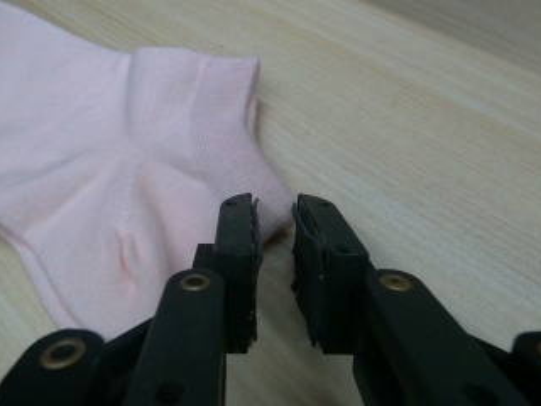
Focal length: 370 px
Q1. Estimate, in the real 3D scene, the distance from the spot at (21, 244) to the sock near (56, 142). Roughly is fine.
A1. 35 millimetres.

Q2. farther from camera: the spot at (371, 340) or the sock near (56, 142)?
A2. The sock near (56, 142).

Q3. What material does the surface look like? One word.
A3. Wood

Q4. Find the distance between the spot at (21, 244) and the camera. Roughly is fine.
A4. 109 millimetres.

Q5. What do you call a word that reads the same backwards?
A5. A palindrome

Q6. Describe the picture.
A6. A black two-jaw gripper is positioned at the cuff of a light pink sock lying on a pale wood-grain surface.

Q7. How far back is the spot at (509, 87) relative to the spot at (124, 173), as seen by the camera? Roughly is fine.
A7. 30 millimetres.

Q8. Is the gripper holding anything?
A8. The jaws are open with nothing clearly held between them, though they are right by the edge of the sock.

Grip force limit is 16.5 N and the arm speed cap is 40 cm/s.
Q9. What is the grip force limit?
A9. 16.5 N

